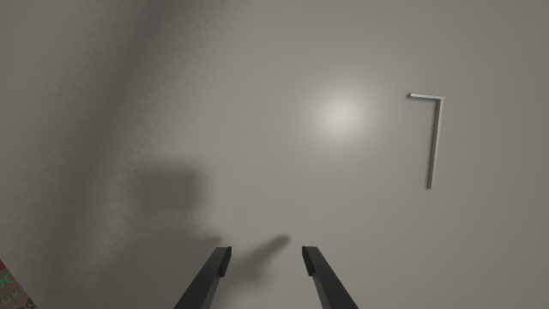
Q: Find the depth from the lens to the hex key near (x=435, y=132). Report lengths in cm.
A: 14.7 cm from the camera.
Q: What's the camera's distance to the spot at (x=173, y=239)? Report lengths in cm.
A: 14.6 cm.
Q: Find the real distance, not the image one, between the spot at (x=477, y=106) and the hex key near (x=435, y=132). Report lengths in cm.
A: The distance is about 4.1 cm.
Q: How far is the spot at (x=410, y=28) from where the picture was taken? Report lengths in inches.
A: The spot at (x=410, y=28) sits about 5.8 in away.
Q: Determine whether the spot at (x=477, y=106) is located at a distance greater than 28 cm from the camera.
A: No
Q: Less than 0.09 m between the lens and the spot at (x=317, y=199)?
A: No
